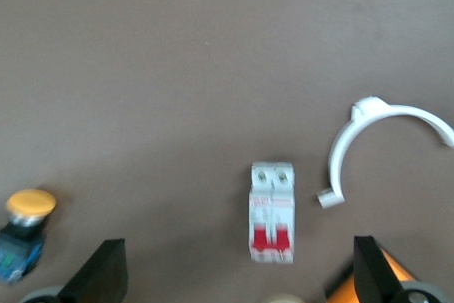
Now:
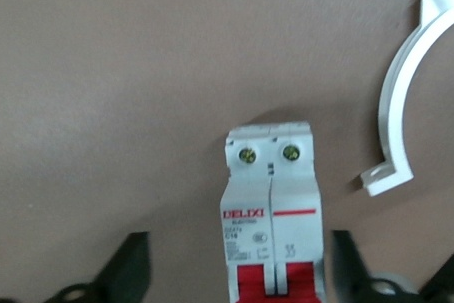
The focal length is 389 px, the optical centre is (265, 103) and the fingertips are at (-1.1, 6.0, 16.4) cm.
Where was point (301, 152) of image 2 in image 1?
[287, 177]
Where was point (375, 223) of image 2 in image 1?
[323, 221]
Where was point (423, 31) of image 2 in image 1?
[353, 123]
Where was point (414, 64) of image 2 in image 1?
[346, 140]
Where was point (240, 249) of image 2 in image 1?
[256, 215]
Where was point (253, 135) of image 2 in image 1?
[264, 165]
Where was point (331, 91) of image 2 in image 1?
[305, 149]
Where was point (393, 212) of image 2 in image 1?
[333, 217]
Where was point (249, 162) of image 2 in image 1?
[262, 179]
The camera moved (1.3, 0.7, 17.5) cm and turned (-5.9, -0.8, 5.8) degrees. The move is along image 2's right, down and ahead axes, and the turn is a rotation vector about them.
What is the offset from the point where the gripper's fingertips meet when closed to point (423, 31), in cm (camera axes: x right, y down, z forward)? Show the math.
Same point in image 1: (353, 123)
Lens distortion: small
Corrected for the turn = (353, 123) rotated by (5.9, 0.8, -5.8) degrees = (358, 74)
Disparity in x = 358 - 423 = -65 px
Pixels from centre = 358 - 265 = 93 px
Depth = (focal length * move right - pixels from centre * move ahead) / disparity = (389 * 1.3 - 93 * 17.5) / (-65) = (505.7 - 1627.5) / (-65) = -1121.8 / (-65) = 17.3 cm
Right of the camera = (x - centre x) * depth / focal length = (423 - 265) * 17.3 / 389 = 7.0 cm
Down from the camera = (y - centre y) * depth / focal length = (31 - 103) * 17.3 / 389 = -3.2 cm
Offset = (right, down, depth) - fingertips = (7.0, -3.2, 17.3) - (-1.1, 6.0, 16.4) = (8.1, -9.2, 0.9) cm
If I closed now, would that point be between the fingertips? no
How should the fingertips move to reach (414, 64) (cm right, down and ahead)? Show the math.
Same point in image 1: (346, 140)
Lens distortion: small
Corrected for the turn = (346, 140) rotated by (5.9, 0.8, -5.8) degrees = (353, 91)
Disparity in x = 353 - 414 = -61 px
Pixels from centre = 353 - 265 = 88 px
Depth = (focal length * move right - pixels from centre * move ahead) / disparity = (389 * 1.3 - 88 * 17.5) / (-61) = (505.7 - 1540) / (-61) = -1034.3 / (-61) = 17.0 cm
Right of the camera = (x - centre x) * depth / focal length = (414 - 265) * 17.0 / 389 = 6.5 cm
Down from the camera = (y - centre y) * depth / focal length = (64 - 103) * 17.0 / 389 = -1.7 cm
Offset = (right, down, depth) - fingertips = (6.5, -1.7, 17.0) - (-1.1, 6.0, 16.4) = (7.6, -7.7, 0.6) cm
If I closed now, would that point be between the fingertips? no
